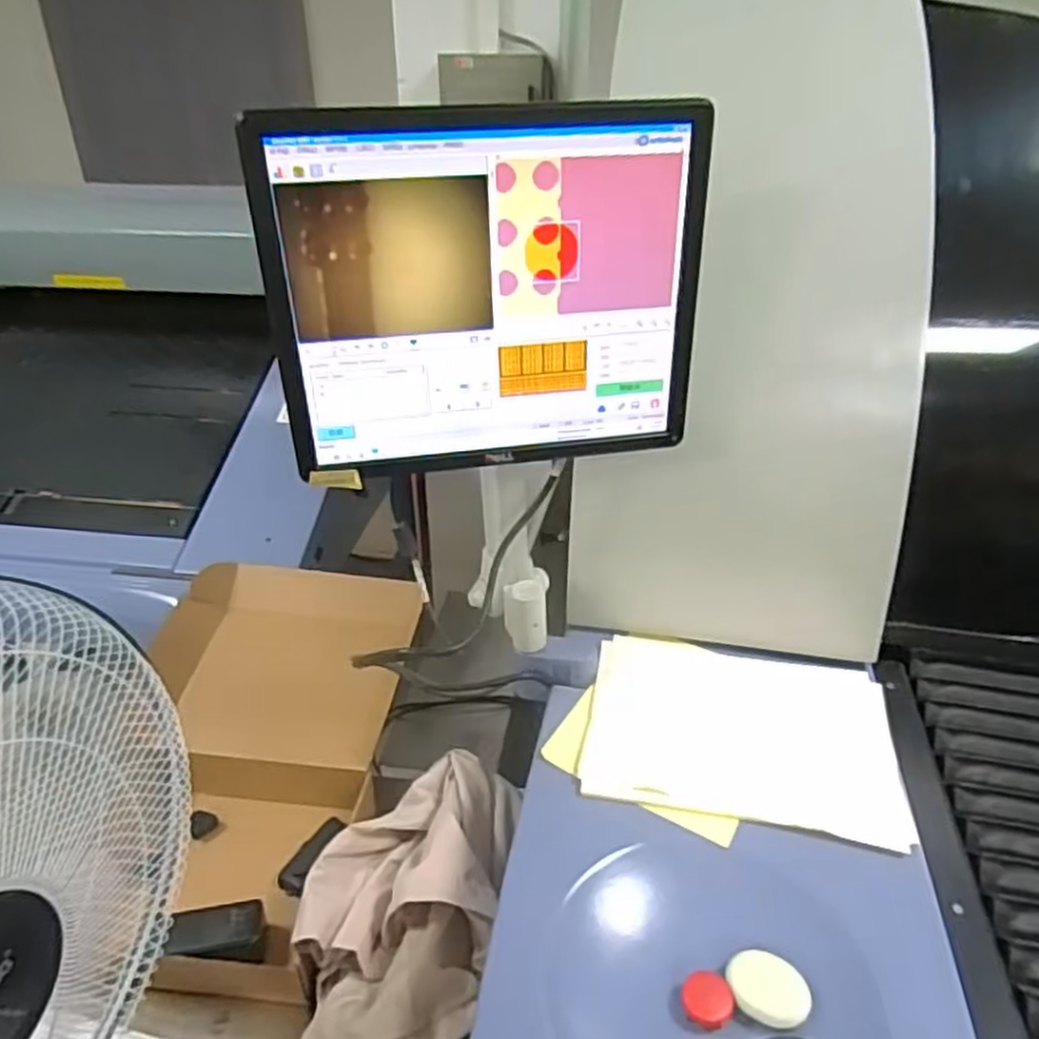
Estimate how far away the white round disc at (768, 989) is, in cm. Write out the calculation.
Edges: (730, 989), (810, 989)
True span ≈ 6.4 cm
Apparent span = 810 - 730 = 80 px
Focal length ≈ 750 px
Depth = focal length * true span / apparent span = 750 * 6.4 / 80 = 60.0 cm
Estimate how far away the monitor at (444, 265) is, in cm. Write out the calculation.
Edges: (264, 288), (699, 288)
True span ≈ 38.0 cm
Apparent span = 699 - 264 = 435 px
Depth = focal length * true span / apparent span = 750 * 38.0 / 435 = 65.5 cm
